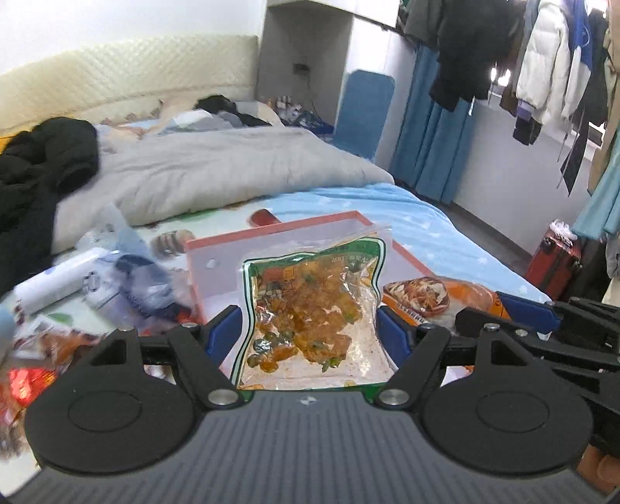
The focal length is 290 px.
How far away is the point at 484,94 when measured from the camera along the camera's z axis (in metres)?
1.081

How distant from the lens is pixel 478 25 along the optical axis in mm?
800

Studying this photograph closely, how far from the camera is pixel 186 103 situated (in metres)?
1.403

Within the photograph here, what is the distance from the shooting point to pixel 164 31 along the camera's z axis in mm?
1243

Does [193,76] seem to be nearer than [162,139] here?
No

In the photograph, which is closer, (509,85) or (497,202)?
(509,85)

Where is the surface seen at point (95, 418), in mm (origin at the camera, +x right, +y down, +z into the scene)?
(-47, 39, 42)

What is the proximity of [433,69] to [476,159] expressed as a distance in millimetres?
776

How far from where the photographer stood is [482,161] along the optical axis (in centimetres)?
186.7

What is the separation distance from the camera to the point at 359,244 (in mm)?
166

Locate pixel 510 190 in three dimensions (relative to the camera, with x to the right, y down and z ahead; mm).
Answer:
(1485, -388, 1740)

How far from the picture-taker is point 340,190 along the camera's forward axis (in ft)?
2.681

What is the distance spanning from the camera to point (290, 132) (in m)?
1.087

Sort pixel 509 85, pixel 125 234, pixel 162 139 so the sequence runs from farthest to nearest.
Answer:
pixel 509 85, pixel 162 139, pixel 125 234

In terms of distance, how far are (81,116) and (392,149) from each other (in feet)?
7.645

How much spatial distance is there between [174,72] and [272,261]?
70.69 inches

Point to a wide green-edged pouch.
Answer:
(310, 310)

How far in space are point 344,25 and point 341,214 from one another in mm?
1640
